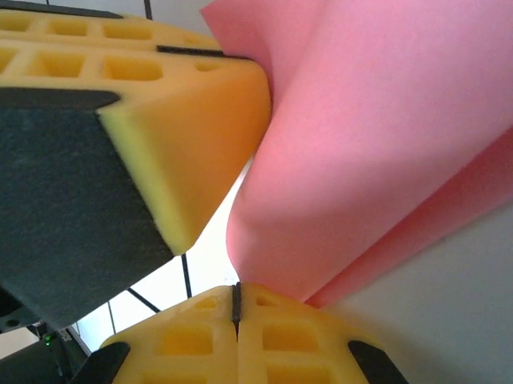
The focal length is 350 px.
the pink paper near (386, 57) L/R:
right
